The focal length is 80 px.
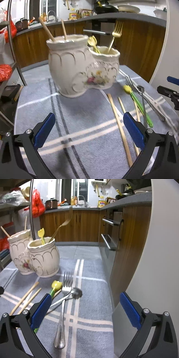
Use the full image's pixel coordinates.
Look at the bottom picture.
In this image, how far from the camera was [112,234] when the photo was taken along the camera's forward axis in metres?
0.710

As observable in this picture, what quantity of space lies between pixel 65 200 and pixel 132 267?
87.64 inches

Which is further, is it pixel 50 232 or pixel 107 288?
pixel 50 232

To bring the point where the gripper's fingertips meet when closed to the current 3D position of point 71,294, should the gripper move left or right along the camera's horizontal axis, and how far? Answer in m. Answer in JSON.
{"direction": "left", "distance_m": 0.037}

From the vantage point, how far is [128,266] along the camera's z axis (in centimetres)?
42.0

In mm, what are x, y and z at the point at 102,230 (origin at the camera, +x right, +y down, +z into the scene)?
(204, -590, 1206)

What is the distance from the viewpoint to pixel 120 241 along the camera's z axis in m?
0.520

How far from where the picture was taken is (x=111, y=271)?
72.8 centimetres

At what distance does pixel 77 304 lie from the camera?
0.165 meters

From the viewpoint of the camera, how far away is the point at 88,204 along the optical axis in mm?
1534

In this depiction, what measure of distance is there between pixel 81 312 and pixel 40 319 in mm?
96

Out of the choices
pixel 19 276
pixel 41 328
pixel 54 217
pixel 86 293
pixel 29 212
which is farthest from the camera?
pixel 54 217

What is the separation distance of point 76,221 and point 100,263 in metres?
1.404

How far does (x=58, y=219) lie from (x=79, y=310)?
1651 millimetres

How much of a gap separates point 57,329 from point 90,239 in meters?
1.647

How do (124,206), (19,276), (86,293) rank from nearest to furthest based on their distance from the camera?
(86,293) < (19,276) < (124,206)

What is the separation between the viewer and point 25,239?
0.176 meters

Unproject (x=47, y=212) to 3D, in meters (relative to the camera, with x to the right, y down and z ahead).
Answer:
(-0.789, -1.078, 1.202)

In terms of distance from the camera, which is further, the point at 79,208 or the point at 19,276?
the point at 79,208

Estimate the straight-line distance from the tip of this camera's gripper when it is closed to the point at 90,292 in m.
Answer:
0.066

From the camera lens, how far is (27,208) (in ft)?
2.064

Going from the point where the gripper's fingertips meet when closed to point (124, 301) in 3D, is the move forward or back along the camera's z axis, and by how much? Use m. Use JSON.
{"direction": "back", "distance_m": 0.034}

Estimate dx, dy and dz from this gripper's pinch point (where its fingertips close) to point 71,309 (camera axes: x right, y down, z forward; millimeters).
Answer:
(-32, 43, 24)

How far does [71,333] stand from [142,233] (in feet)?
1.274

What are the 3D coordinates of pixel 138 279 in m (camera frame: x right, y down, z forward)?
(0.106, 0.022, 0.161)

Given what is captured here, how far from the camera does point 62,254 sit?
139.3 centimetres

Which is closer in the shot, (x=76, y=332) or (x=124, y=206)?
(x=76, y=332)
